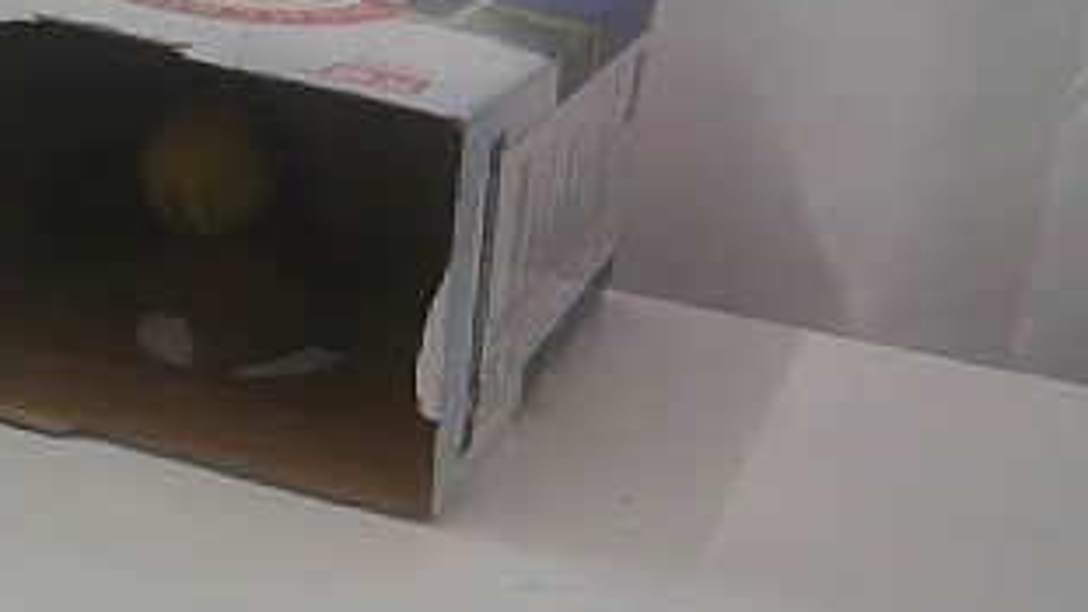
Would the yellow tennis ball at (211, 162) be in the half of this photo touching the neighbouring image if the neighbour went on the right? no
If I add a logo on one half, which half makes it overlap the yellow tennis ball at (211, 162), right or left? left
